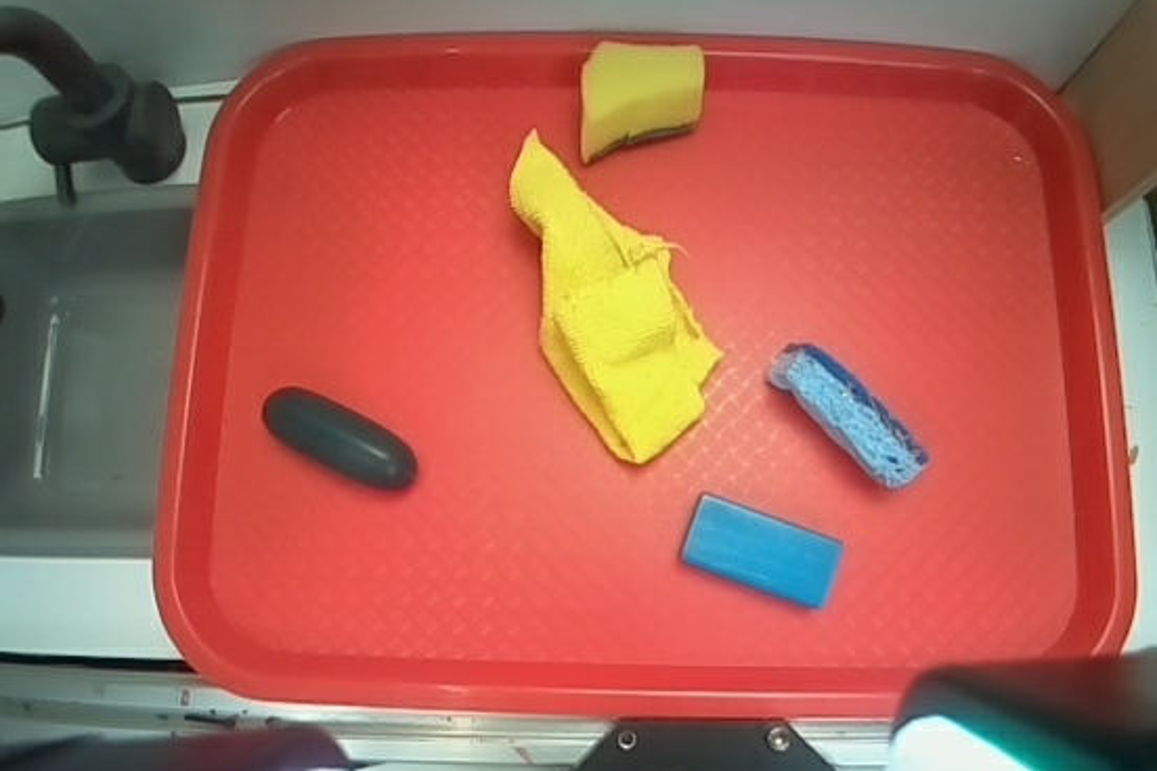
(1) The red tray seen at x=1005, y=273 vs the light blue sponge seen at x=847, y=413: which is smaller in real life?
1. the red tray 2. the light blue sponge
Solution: 2. the light blue sponge
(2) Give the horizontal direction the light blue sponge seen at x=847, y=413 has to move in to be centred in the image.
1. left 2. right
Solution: 1. left
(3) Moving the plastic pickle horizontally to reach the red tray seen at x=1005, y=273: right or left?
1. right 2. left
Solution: 1. right
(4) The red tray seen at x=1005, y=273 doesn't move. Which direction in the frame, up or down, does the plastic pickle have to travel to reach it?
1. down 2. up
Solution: 2. up
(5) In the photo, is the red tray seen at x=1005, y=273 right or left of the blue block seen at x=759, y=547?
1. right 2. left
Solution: 1. right
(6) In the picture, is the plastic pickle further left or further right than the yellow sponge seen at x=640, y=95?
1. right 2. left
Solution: 2. left
